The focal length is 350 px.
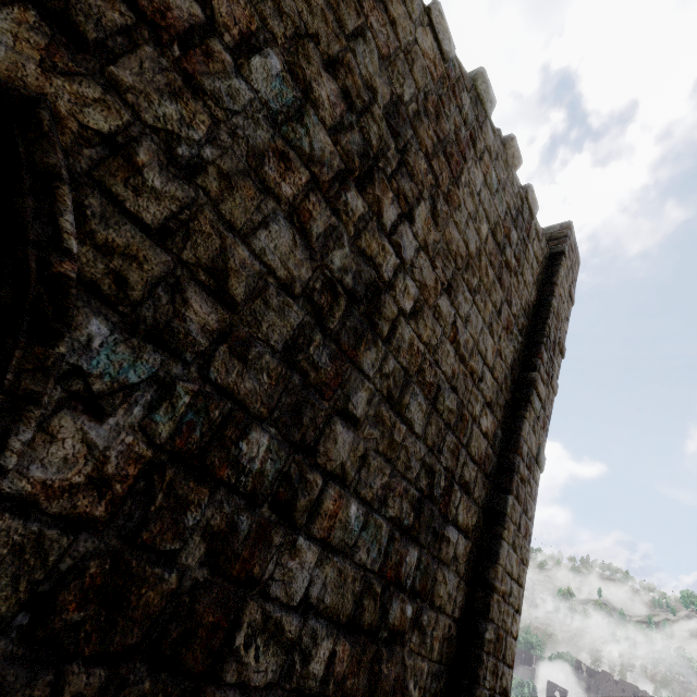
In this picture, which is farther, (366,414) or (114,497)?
(366,414)

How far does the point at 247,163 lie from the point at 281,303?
1025 millimetres

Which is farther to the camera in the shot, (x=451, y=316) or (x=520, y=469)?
(x=520, y=469)

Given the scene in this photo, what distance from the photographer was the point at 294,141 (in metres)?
2.84

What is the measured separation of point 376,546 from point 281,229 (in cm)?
303

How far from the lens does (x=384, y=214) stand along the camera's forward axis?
3729mm

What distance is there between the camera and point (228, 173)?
2.41 meters

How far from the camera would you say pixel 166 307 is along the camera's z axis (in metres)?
2.10

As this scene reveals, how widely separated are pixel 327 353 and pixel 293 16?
2.77m

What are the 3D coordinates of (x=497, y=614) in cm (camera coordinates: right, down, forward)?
(198, 355, 464)

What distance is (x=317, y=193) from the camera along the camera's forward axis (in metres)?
3.02

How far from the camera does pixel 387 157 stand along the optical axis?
377 centimetres

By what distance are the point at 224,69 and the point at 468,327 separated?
4.08 meters

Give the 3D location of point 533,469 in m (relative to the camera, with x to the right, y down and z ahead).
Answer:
(3.24, 2.13, 6.11)

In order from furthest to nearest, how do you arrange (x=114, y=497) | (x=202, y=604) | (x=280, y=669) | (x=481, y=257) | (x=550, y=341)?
(x=550, y=341) → (x=481, y=257) → (x=280, y=669) → (x=202, y=604) → (x=114, y=497)

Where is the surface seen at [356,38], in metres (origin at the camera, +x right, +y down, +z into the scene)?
(0.08, -3.04, 3.42)

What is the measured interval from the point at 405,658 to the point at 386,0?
699 centimetres

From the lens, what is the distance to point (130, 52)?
1981mm

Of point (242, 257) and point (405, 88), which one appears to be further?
point (405, 88)

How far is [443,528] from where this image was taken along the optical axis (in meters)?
4.32

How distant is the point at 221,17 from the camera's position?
7.83ft

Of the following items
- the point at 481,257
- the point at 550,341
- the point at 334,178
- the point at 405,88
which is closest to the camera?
the point at 334,178

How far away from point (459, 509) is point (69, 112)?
526 centimetres
